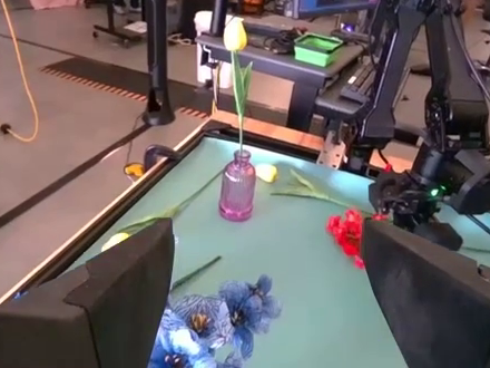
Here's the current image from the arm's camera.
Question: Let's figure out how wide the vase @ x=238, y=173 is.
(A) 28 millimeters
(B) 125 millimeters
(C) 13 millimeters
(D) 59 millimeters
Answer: D

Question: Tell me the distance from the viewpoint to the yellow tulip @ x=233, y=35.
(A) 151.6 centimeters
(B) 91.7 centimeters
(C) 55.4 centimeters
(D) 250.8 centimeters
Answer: C

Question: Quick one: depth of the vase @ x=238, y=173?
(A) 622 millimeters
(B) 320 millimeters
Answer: A

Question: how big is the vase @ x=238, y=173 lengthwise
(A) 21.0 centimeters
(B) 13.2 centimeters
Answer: B

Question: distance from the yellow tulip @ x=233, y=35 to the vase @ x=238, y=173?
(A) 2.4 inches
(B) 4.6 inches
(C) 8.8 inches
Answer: C

